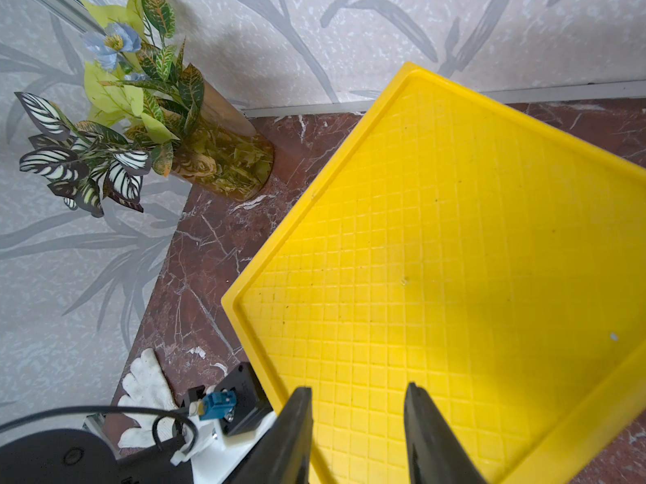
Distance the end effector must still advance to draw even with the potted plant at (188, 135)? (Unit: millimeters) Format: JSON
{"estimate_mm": 366}
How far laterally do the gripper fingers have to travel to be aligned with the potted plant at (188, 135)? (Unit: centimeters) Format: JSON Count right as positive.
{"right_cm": -25.4}
